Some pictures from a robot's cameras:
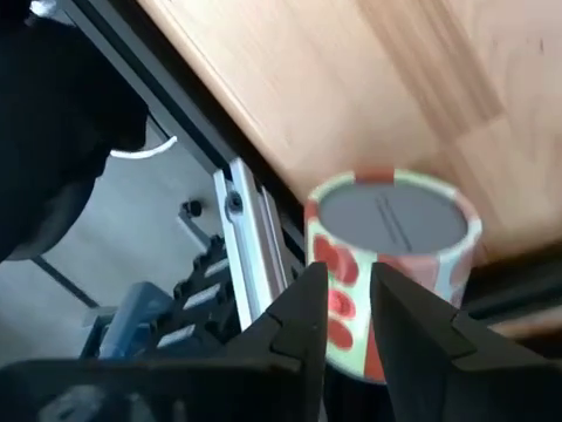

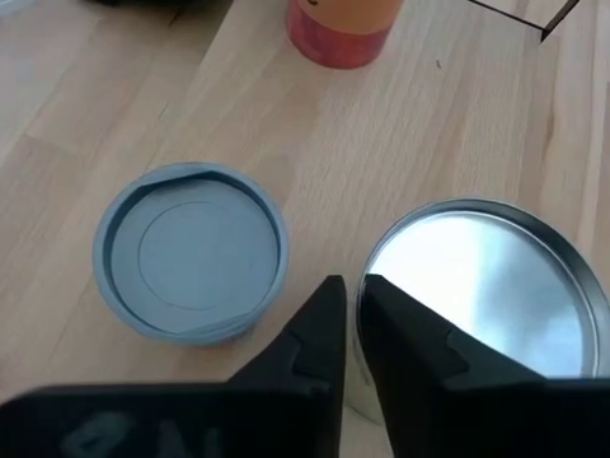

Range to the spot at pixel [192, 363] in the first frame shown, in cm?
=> ~3.4 centimeters
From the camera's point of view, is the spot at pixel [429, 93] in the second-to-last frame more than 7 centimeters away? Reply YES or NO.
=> YES
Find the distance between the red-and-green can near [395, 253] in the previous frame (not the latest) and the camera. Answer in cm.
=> ~11.5 centimeters
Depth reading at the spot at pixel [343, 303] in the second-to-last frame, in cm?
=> ~12.4 centimeters
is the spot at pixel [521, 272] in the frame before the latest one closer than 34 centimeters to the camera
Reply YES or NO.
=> YES
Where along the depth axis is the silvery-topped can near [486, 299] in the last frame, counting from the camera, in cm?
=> ~11.2 centimeters
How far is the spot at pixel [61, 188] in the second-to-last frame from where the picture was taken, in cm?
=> ~54.2 centimeters
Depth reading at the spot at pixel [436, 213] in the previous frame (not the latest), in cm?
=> ~13.3 centimeters
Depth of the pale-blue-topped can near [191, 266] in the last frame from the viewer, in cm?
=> ~14.6 centimeters
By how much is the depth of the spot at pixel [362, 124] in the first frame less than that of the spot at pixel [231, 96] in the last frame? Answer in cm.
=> 7.7 centimeters
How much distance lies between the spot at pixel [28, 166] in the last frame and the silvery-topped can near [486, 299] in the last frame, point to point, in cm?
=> ~25.8 centimeters
